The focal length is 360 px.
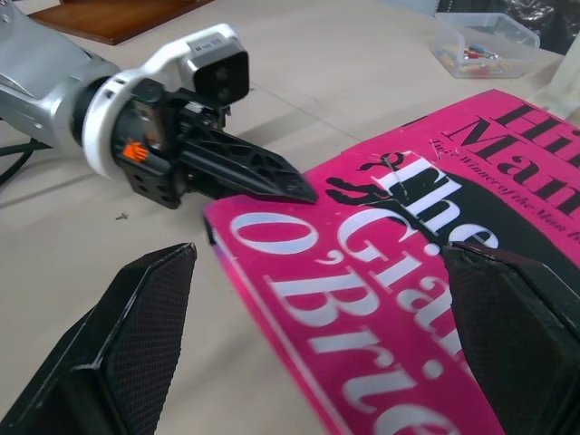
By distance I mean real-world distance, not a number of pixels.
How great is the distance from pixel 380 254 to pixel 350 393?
6.5cm

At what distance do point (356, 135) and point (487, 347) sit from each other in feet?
0.938

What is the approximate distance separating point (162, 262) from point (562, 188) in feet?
0.718

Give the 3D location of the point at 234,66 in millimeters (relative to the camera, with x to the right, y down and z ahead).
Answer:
(-32, -94, 223)

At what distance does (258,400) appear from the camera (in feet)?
0.561

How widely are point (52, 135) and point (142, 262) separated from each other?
0.556 feet

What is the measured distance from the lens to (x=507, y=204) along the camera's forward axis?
188 mm

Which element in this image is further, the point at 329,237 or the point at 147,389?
the point at 329,237

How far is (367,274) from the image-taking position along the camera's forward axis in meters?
0.158

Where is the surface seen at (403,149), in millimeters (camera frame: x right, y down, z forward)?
(73, -42, 221)

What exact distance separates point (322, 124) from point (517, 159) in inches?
7.13

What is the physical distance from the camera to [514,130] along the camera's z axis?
23.8 cm

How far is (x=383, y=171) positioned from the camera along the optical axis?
20.6 cm

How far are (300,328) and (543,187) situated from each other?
0.533ft

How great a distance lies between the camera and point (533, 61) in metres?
0.451

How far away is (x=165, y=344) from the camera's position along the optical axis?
79 mm

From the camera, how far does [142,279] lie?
7.2cm

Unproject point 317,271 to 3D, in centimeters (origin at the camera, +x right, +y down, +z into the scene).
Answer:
(1.4, 2.4, 15.8)

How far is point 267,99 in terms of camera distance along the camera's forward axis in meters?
0.384

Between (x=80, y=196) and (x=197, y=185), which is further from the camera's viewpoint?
(x=80, y=196)

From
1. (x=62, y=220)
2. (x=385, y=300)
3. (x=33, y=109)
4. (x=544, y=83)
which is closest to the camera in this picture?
(x=385, y=300)

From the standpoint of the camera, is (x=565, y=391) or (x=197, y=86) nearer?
(x=565, y=391)

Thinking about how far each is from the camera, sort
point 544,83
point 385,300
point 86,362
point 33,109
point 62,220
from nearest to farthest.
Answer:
1. point 86,362
2. point 385,300
3. point 33,109
4. point 62,220
5. point 544,83
